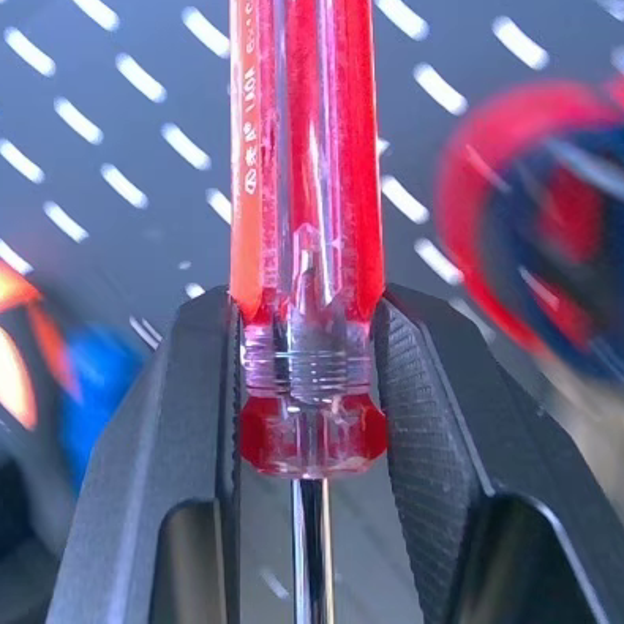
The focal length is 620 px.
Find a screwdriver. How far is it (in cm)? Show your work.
Pixel: (307, 288)
Endpoints: (231, 266), (382, 264)
Size in pixels = √((382 - 231)² + (266 - 264)²) = 151 px
Actual size ≈ 2.3 cm
Depth = focal length · actual size / size in pixels = 620 · 2.3 / 151 = 9.4 cm
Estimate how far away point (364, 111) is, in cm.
9.5
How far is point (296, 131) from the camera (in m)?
0.09
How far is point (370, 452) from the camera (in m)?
0.09
